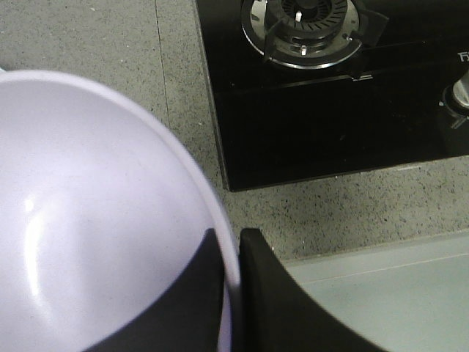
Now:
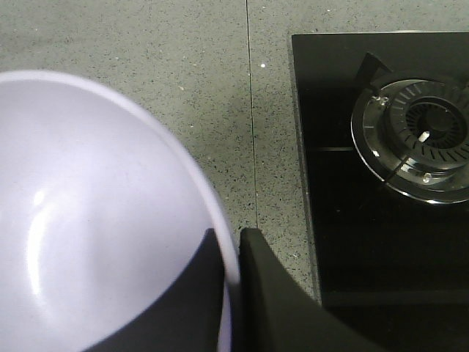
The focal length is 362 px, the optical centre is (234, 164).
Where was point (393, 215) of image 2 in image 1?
[280, 83]
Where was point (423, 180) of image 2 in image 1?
[301, 52]
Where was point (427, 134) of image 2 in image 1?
[299, 13]
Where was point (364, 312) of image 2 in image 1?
[257, 154]
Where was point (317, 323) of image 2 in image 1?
on the gripper
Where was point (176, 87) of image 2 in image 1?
[89, 12]
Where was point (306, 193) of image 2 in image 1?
[208, 77]
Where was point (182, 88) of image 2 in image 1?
[94, 12]
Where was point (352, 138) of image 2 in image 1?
[244, 32]
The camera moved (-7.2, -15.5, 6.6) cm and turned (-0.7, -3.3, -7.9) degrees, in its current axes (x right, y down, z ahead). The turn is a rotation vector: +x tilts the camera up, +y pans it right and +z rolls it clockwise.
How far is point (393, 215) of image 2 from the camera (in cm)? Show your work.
In image 1: (280, 83)
Lens distortion: small
Corrected for the turn = (280, 83) rotated by (0.7, 3.3, 7.9) degrees = (313, 86)
Shift in y = 86 - 215 = -129 px
Pixels from centre = 86 - 164 = -78 px
Depth = (focal length · move down - pixels from centre · move ahead) / shift = (362 · (-15.5) - (-78) · 6.6) / (-129) = (-5611 - (-514.8)) / (-129) = -5096.2 / (-129) = 39.5 cm
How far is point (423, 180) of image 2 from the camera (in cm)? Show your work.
In image 1: (301, 52)
Lens distortion: small
Corrected for the turn = (301, 52) rotated by (0.7, 3.3, 7.9) degrees = (338, 57)
Shift in y = 57 - 180 = -123 px
Pixels from centre = 57 - 164 = -107 px
Depth = (focal length · move down - pixels from centre · move ahead) / shift = (362 · (-15.5) - (-107) · 6.6) / (-123) = (-5611 - (-706.2)) / (-123) = -4904.8 / (-123) = 39.9 cm
